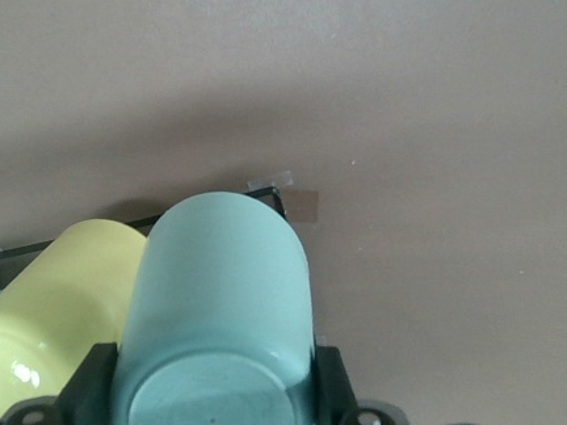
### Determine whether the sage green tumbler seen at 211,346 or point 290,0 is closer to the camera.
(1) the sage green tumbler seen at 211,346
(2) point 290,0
1

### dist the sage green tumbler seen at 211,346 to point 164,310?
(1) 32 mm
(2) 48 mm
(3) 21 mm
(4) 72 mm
3

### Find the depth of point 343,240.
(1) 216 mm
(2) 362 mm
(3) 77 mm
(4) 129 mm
2

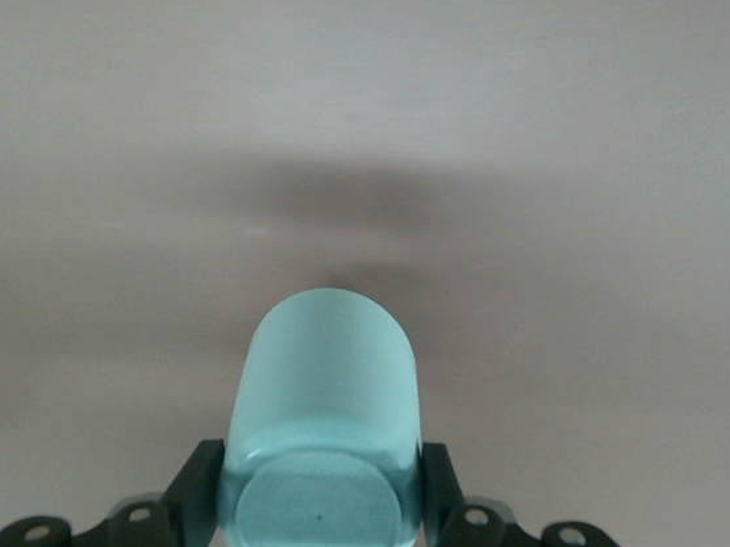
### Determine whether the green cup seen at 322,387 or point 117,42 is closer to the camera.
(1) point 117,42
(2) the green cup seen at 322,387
2

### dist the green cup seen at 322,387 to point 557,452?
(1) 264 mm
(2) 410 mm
1

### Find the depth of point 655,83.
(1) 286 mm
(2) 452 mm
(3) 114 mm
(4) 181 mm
1

